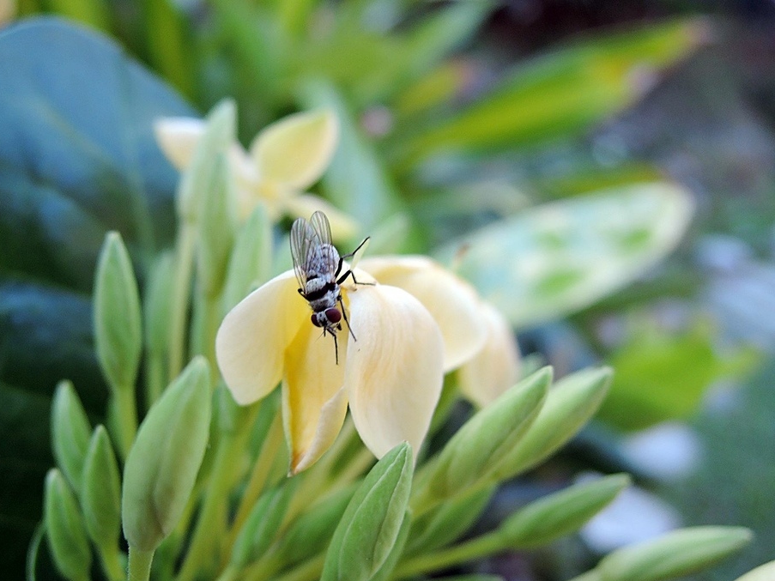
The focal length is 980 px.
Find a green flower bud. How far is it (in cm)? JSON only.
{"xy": [166, 456], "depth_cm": 5.2}
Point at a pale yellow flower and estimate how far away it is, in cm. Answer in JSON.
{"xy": [330, 386], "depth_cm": 5.4}
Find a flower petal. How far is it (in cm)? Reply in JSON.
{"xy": [393, 367], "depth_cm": 5.2}
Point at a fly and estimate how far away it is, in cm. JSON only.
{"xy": [322, 272], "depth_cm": 5.5}
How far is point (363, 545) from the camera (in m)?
0.053
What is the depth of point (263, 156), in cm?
7.7
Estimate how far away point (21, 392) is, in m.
0.075
